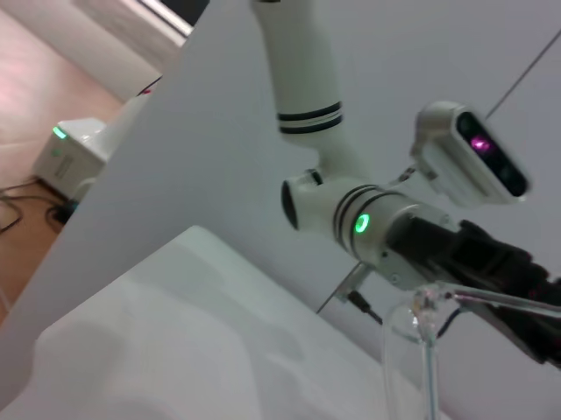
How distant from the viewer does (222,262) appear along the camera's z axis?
0.717 m

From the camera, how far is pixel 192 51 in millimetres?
752

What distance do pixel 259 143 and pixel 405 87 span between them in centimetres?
21.5

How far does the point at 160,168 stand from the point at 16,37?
9.398 ft

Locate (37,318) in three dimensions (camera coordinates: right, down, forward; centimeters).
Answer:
(-42.4, 18.3, 91.3)

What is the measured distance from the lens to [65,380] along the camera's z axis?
0.383m

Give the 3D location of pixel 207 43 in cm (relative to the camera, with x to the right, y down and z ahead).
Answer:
(-11.0, -23.5, 74.5)

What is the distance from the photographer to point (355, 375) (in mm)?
718

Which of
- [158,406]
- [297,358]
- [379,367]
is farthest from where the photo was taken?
[379,367]

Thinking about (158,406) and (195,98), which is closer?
(158,406)

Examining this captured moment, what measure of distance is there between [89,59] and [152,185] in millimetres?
3144

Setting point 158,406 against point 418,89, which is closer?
point 158,406

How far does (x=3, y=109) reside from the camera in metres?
2.353

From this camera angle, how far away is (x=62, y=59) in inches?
133.19

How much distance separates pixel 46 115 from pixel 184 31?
82.02 inches

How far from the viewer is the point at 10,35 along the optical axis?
10.104 ft

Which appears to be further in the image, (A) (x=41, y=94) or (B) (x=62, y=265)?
(A) (x=41, y=94)

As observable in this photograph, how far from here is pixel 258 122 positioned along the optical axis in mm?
754

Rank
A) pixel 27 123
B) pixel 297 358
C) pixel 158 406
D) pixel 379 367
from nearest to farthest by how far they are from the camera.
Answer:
pixel 158 406, pixel 297 358, pixel 379 367, pixel 27 123

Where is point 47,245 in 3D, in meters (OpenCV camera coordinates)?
(-0.812, 0.116, 1.823)

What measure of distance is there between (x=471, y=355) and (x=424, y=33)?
0.460 meters

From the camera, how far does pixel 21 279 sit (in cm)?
160.7

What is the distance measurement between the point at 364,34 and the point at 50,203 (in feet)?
5.508
